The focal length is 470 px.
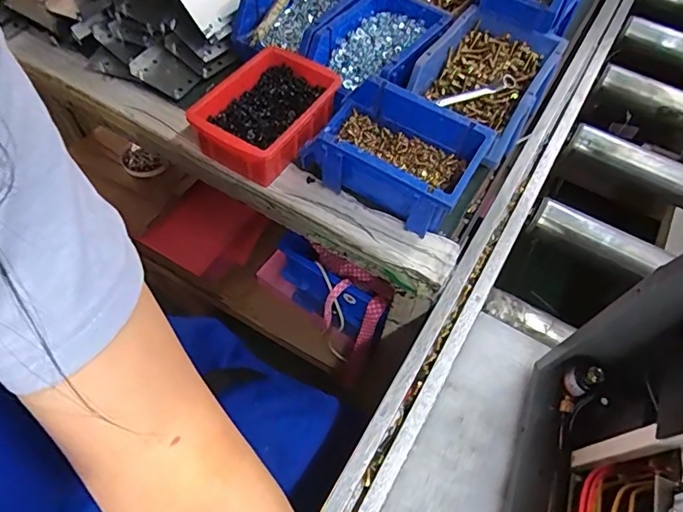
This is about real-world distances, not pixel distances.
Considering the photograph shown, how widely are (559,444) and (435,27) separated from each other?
45.2 cm

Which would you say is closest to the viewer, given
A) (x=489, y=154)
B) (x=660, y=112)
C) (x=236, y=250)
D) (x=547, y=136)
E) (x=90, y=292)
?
(x=90, y=292)

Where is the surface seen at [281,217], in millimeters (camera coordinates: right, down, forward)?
(-63, -40, 496)

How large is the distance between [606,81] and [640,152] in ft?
0.530

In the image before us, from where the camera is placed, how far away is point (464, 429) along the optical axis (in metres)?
0.395

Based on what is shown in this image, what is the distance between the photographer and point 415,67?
487 mm

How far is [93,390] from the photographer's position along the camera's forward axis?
205 mm

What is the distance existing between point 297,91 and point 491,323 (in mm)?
319

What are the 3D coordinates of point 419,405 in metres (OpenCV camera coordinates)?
(0.068, 0.128, 0.404)

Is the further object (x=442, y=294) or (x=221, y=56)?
(x=221, y=56)

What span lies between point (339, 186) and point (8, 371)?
1.111ft

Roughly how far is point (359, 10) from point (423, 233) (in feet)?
0.962

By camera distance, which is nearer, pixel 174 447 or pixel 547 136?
pixel 174 447

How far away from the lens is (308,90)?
1.705ft

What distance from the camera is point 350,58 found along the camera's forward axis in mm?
538

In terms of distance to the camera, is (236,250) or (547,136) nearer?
(547,136)

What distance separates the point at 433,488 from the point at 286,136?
342 mm

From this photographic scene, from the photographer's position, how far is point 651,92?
0.656m

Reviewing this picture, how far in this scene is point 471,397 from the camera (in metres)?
0.409

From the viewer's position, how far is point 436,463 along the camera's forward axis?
381mm

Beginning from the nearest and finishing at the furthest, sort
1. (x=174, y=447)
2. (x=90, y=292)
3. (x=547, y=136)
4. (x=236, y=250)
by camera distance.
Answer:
(x=90, y=292) < (x=174, y=447) < (x=547, y=136) < (x=236, y=250)

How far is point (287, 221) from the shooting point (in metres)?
0.491

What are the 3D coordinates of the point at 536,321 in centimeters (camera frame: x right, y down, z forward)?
(19.3, 6.5, 46.3)
